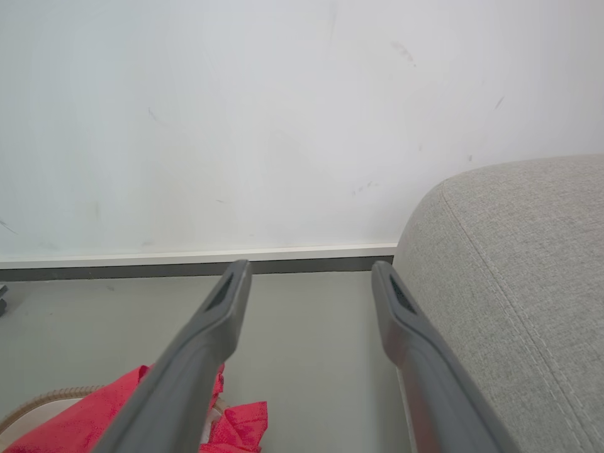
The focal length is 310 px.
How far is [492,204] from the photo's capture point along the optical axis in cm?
25.5

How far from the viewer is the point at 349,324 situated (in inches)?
22.97

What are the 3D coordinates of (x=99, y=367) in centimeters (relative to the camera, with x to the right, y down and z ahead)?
(-38.4, 26.5, 55.8)

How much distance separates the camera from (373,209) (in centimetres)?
62.3

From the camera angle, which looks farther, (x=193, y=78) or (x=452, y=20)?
(x=193, y=78)

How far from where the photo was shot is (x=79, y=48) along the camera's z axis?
51.2 centimetres

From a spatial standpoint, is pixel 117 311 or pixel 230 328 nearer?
pixel 230 328

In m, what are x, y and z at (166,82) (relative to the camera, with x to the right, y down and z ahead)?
(-0.227, -0.240, 0.530)

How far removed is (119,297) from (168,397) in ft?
2.59

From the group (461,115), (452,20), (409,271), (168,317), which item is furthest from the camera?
(168,317)

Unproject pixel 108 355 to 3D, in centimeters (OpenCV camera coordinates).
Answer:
(-38.0, 25.1, 58.3)

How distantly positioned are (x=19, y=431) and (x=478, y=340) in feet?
1.62

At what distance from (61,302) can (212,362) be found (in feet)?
2.86

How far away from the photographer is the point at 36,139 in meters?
0.60

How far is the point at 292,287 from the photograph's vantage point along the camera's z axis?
0.69 meters

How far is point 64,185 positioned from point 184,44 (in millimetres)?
403

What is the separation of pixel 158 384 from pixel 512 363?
0.18 meters

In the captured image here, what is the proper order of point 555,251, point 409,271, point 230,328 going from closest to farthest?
1. point 230,328
2. point 555,251
3. point 409,271

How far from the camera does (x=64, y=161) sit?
2.045ft

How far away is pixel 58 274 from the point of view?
78.7 cm

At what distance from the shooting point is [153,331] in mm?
623

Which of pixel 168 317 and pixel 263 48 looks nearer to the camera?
pixel 263 48

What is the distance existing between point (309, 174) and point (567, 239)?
0.45m
